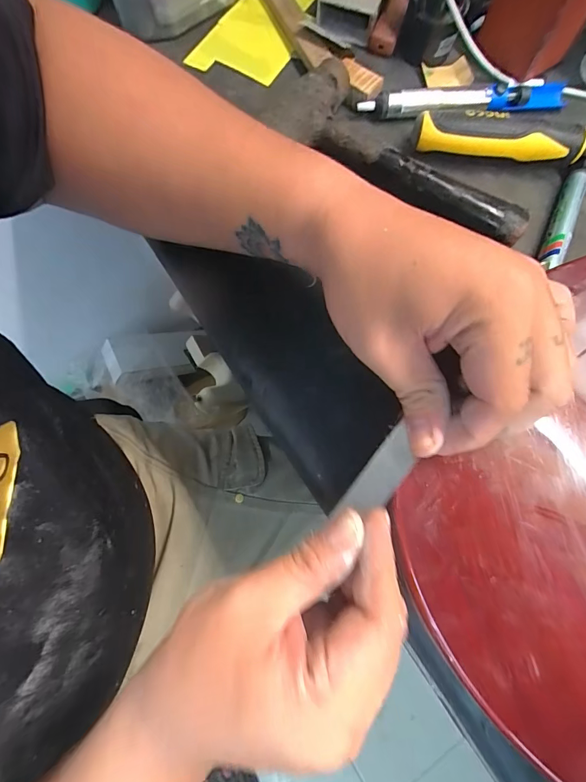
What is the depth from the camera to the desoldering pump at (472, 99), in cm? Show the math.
Edges: (356, 107), (563, 95)
Physical size parallel to the image plane ~ 17.3 cm
Apparent size = sqrt((563 - 356)**2 + (107 - 95)**2) = 207 px
Focal length ~ 370 px
Distance from the camera = focal length * physical size / apparent size = 370 * 17.3 / 207 = 30.9 cm
